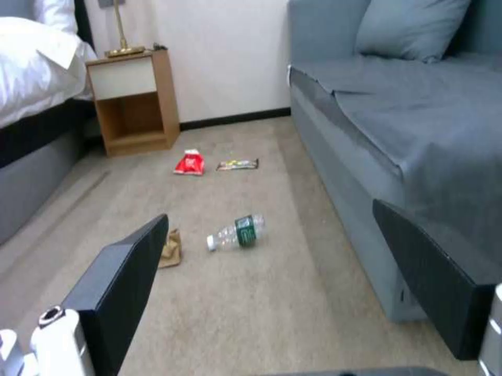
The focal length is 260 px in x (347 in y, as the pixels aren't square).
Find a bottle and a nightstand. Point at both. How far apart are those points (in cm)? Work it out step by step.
Bottle: at (248, 228), depth: about 75.6 cm
Nightstand: at (133, 87), depth: about 149.2 cm
Difference across the image: about 85.1 cm
Depth difference = 149.2 - 75.6 = 73.6 cm
Distance = sqrt(difference across the image^2 + depth difference^2) = sqrt(85.1^2 + 73.6^2) = 112.5 cm
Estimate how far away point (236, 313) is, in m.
0.60
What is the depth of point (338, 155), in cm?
70.2
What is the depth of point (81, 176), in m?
1.41
